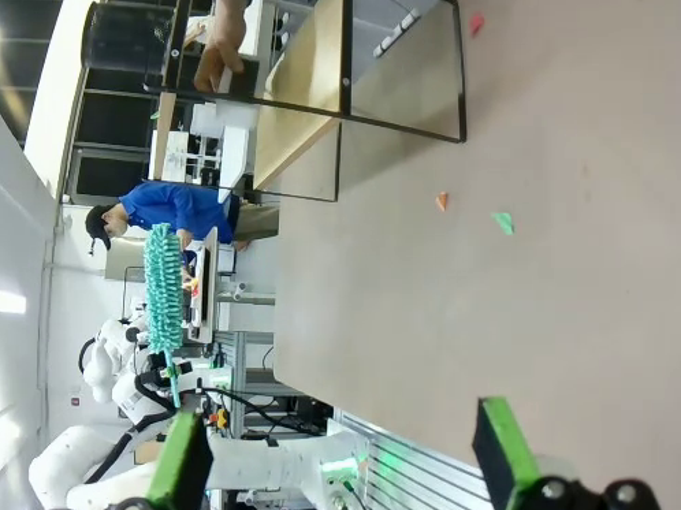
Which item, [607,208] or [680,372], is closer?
[680,372]

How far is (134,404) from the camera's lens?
117.3cm

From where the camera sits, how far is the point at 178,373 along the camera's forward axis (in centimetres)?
108.2

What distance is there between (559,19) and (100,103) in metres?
5.438

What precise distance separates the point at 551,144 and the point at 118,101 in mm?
5401

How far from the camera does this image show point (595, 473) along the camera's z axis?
33.4 cm

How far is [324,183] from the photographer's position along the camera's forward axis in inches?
38.73

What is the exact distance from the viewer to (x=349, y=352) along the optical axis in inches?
31.91

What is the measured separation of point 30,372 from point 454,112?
5.239m

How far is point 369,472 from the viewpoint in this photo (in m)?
0.971

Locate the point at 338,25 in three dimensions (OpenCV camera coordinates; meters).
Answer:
(0.000, -0.262, 0.520)

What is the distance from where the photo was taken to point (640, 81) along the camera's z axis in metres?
0.324

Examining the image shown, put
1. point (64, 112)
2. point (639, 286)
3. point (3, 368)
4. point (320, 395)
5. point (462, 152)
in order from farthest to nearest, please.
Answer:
point (64, 112) → point (3, 368) → point (320, 395) → point (462, 152) → point (639, 286)

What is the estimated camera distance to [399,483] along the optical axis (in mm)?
869

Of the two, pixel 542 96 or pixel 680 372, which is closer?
pixel 680 372

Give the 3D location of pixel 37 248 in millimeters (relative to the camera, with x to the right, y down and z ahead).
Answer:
(-3204, -106, 4524)

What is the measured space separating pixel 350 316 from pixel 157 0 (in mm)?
5507

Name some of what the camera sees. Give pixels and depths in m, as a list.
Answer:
- shelf (315, 70): 0.578 m
